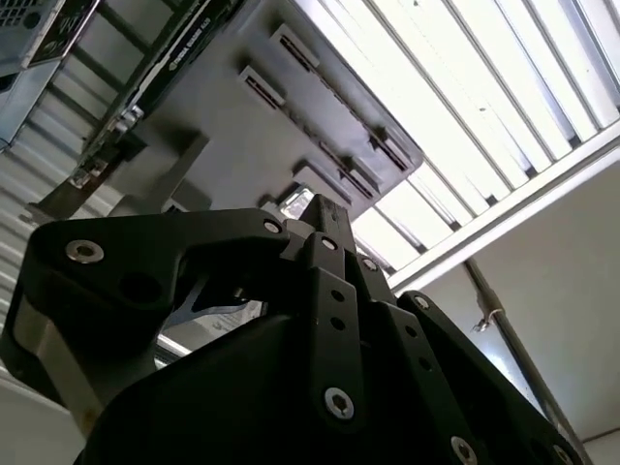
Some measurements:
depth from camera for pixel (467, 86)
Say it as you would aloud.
thirty centimetres
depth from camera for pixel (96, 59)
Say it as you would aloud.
twenty-nine centimetres
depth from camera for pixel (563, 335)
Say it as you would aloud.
one hundred fourteen centimetres
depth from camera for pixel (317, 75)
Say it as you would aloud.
twenty-eight centimetres
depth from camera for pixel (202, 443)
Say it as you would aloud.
five centimetres
